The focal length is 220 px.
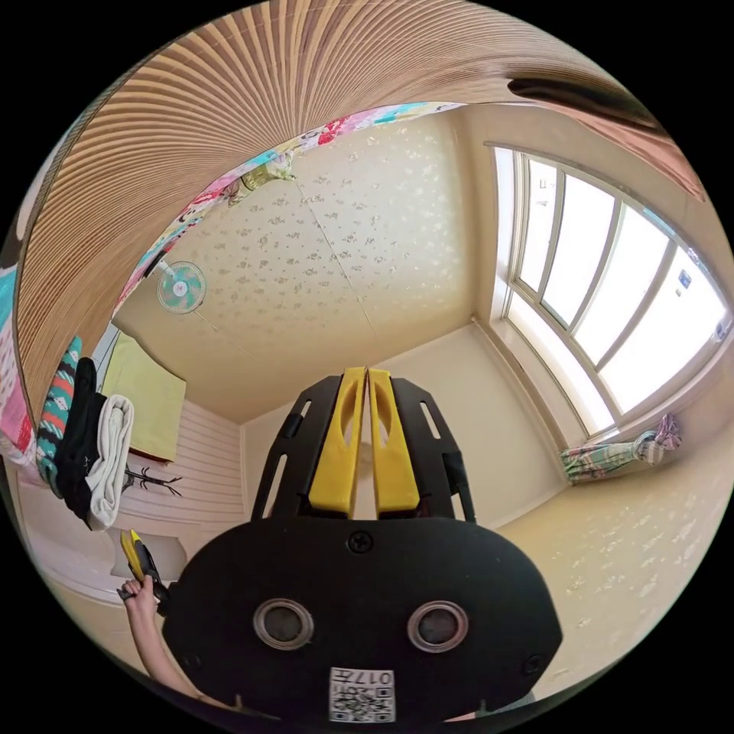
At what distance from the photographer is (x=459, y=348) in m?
2.579

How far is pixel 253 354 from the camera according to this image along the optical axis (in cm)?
211.1

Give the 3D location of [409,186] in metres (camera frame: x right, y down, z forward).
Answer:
(0.286, -1.398, 1.231)

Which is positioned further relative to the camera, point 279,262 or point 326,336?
point 326,336

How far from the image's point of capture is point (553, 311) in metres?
1.505

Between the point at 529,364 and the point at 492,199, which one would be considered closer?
the point at 492,199

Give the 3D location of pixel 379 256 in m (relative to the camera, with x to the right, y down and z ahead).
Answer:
(0.073, -1.008, 1.682)

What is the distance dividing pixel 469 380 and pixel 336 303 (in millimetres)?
1662

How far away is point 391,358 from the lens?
2.812 m

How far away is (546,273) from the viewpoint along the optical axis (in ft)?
4.397

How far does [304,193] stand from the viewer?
1.116 meters

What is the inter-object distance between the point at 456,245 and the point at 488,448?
199.9 centimetres

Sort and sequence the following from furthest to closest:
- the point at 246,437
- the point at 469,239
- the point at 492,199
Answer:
the point at 246,437
the point at 469,239
the point at 492,199

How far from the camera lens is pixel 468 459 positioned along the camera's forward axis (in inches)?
75.15

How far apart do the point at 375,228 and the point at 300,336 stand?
1243 mm

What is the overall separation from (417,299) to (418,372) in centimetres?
87.8

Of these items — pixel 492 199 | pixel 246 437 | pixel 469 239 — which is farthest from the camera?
pixel 246 437

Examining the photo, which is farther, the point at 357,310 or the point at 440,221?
the point at 357,310

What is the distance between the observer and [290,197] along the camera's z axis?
3.639ft

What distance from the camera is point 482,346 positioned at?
2483mm

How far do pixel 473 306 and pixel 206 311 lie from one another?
2935mm

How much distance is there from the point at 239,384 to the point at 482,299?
313.5 centimetres

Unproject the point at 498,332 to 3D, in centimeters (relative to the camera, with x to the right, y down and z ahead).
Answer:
(155.2, -51.1, 233.2)
